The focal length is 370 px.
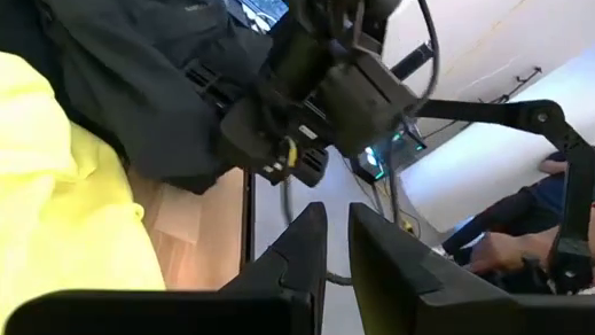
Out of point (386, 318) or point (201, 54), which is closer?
point (386, 318)

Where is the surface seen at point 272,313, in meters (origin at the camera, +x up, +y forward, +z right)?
(-0.014, 0.035, -0.002)

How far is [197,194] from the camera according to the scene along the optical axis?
14.42 inches

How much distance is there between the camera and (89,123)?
12.21 inches

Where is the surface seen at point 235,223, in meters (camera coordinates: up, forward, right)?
(-0.063, 0.423, -0.071)

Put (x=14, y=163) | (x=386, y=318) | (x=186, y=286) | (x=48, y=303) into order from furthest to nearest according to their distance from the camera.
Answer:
(x=186, y=286), (x=14, y=163), (x=386, y=318), (x=48, y=303)

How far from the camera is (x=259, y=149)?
1.023ft

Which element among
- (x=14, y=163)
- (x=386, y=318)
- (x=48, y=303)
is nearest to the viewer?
(x=48, y=303)

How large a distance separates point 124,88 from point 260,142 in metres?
0.117

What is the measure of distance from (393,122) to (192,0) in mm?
229

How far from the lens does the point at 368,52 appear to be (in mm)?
279

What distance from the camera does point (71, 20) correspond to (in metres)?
0.271

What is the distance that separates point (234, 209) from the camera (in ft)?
1.425

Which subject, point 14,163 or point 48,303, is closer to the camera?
point 48,303

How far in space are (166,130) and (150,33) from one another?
8.3 centimetres

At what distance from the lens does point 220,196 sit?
16.87 inches

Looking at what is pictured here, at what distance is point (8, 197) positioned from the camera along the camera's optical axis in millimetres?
237

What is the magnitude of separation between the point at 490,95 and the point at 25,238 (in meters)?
3.452

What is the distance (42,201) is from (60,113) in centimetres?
6.5

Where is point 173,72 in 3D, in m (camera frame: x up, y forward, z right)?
(0.076, 0.296, -0.100)

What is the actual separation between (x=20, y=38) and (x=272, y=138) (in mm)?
214

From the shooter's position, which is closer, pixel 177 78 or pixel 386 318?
pixel 386 318

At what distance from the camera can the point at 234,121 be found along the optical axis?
1.012 feet
